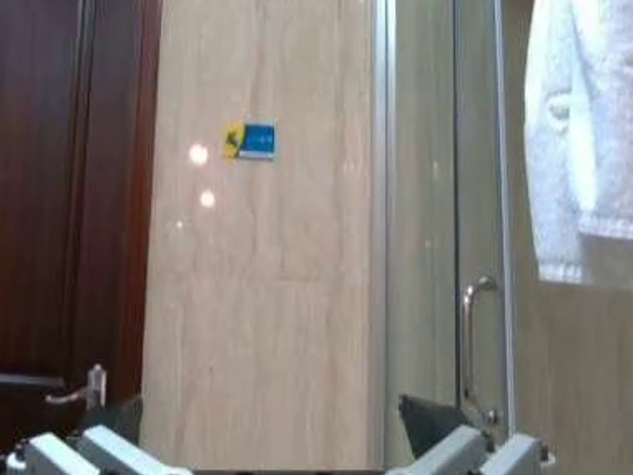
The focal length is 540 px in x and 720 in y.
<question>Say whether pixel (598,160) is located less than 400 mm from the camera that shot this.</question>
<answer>No</answer>
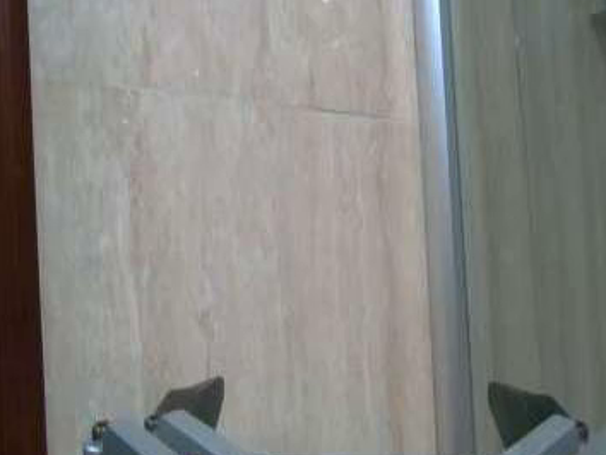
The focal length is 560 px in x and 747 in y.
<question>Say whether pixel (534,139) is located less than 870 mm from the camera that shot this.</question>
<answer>Yes</answer>
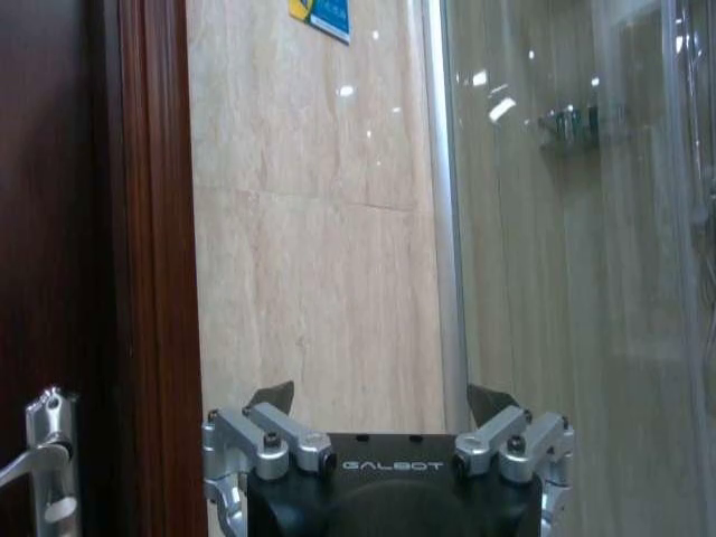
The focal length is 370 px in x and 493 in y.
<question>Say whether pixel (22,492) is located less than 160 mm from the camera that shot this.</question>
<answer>No</answer>
